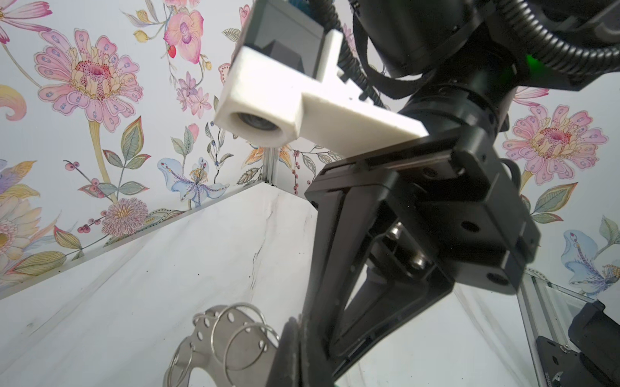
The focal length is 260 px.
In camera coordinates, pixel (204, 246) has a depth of 0.538 meters.
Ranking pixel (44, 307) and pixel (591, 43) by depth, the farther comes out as pixel (44, 307).
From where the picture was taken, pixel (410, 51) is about 0.148 meters away.
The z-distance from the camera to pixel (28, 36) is 0.336 meters.
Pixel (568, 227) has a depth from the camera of 0.577 meters.
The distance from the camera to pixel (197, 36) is 0.550 meters.
